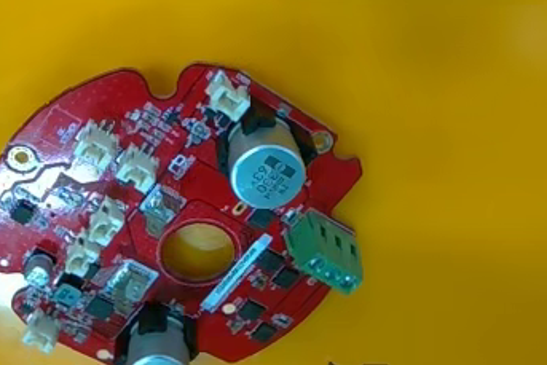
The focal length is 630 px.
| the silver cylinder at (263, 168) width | 1.5cm. |
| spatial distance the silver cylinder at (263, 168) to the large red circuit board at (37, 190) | 5.8cm. |
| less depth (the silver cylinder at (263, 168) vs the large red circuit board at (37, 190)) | The silver cylinder. |
